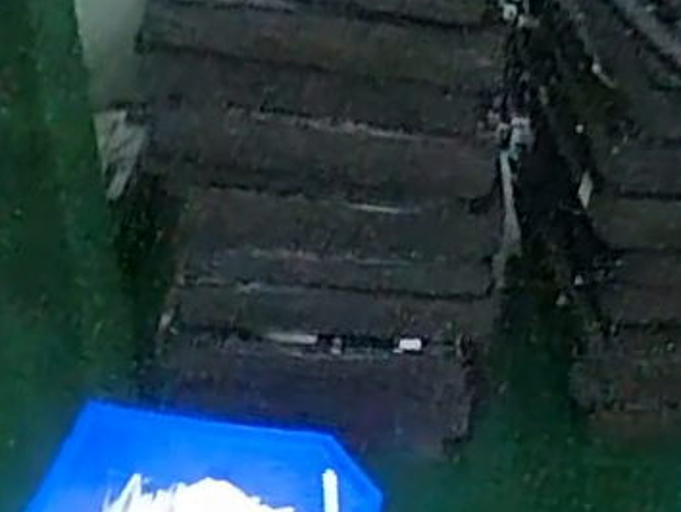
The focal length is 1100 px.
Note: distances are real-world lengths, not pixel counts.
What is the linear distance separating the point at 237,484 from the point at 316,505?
3.9 centimetres

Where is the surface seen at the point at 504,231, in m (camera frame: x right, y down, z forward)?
(0.079, -0.011, 0.531)

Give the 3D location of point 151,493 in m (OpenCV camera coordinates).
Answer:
(-0.089, 0.111, 0.510)

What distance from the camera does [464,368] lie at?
22.05 inches

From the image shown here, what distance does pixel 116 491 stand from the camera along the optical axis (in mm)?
504

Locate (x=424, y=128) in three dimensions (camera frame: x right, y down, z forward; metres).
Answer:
(0.038, -0.057, 0.500)

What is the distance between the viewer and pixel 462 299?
545 millimetres

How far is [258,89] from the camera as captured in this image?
48.7cm

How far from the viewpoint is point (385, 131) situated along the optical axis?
0.502 m

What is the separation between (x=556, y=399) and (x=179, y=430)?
0.197 m

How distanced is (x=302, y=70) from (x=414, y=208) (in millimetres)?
88

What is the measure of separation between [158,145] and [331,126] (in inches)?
3.13

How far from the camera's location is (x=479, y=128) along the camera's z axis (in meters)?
0.502

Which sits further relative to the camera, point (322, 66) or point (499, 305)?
point (499, 305)

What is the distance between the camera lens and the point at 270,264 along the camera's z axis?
21.08 inches

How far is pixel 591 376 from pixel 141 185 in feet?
0.805

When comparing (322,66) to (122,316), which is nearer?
(322,66)

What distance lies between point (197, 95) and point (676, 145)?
21.3 centimetres

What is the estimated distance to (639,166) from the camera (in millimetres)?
505

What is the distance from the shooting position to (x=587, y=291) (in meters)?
0.542
